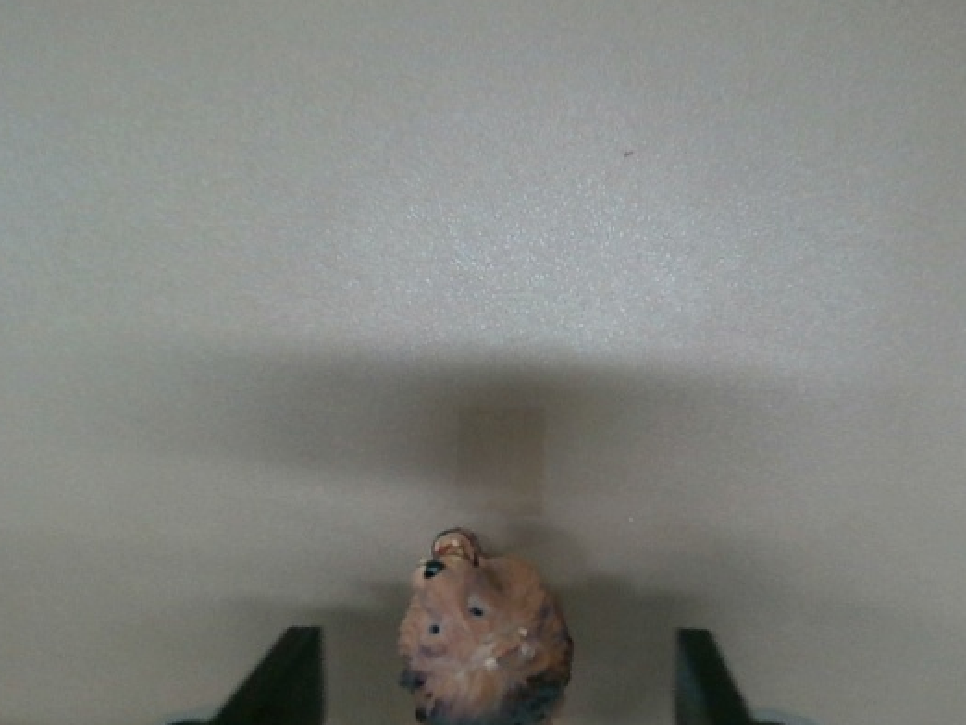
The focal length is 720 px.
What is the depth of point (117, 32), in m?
0.182
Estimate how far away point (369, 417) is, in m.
0.191
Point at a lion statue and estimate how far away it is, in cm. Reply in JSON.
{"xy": [483, 650], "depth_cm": 12.5}
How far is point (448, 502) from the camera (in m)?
0.194
